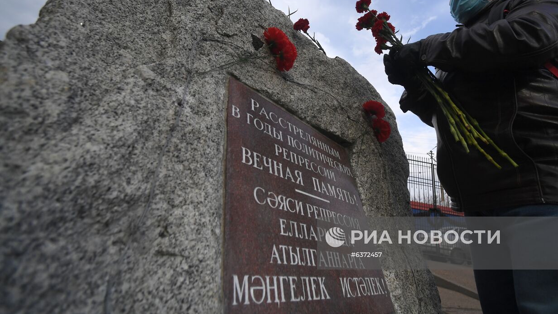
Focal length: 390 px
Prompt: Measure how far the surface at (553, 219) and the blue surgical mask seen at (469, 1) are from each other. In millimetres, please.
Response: 660 millimeters

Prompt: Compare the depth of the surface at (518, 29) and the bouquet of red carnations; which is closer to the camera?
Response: the surface at (518, 29)

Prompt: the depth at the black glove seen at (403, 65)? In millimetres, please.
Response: 1120 millimeters

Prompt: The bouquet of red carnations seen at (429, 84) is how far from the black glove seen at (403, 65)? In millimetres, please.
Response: 93 millimeters

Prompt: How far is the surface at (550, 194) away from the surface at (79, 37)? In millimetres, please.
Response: 932 millimeters

